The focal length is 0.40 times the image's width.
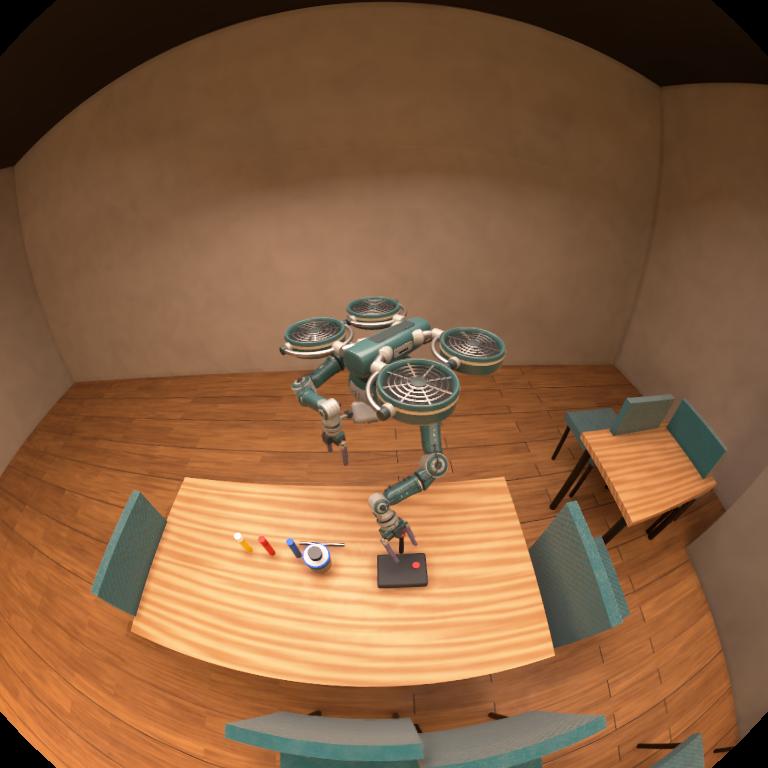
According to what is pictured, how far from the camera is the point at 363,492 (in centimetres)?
127.7

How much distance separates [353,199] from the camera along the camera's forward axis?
7.828 feet

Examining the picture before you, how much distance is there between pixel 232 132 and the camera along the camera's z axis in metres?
1.871

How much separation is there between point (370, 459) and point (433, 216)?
2.229m

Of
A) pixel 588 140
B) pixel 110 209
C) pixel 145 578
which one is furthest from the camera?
pixel 110 209

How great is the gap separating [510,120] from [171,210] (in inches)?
134.99

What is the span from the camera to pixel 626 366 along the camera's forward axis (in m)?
3.241

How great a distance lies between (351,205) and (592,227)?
2.556 meters

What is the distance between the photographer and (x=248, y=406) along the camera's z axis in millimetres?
2932

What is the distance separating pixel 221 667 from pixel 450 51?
15.889 ft

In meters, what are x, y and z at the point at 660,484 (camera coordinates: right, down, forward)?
(1.562, 0.568, 1.146)

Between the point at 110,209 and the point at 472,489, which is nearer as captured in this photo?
the point at 472,489

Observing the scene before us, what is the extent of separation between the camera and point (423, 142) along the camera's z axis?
2.071 metres

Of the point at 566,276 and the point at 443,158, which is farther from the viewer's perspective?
the point at 566,276

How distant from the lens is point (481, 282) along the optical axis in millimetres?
2884

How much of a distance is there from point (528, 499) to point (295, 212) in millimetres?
3136

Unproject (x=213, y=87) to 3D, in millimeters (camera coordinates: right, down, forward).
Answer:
(-1595, -2773, 1531)

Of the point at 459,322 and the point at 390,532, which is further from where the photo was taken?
the point at 459,322

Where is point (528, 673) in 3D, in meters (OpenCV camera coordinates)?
(0.802, 1.606, 0.997)

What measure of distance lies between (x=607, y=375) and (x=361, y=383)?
12.420 feet

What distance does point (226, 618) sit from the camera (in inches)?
30.32

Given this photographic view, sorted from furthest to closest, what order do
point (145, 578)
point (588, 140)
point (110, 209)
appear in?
point (110, 209)
point (588, 140)
point (145, 578)

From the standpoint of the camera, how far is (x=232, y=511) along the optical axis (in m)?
1.163
